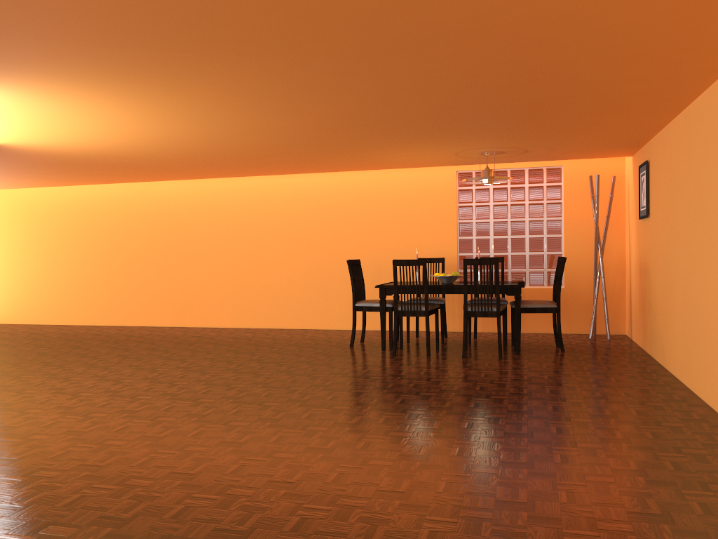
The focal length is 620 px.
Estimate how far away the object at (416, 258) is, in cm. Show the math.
Edge pixels: (416, 247), (417, 279)
True size ~ 28.9 cm
Size in pixels = sqrt((417 - 416)**2 + (279 - 247)**2) = 32 px
Depth = focal length * true size / size in pixels = 620 * 28.9 / 32 = 559.9 cm
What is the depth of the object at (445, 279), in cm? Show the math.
Edge pixels: (432, 277), (462, 276)
True size ~ 27.1 cm
Size in pixels = sqrt((462 - 432)**2 + (277 - 276)**2) = 30 px
Depth = focal length * true size / size in pixels = 620 * 27.1 / 30 = 560.1 cm
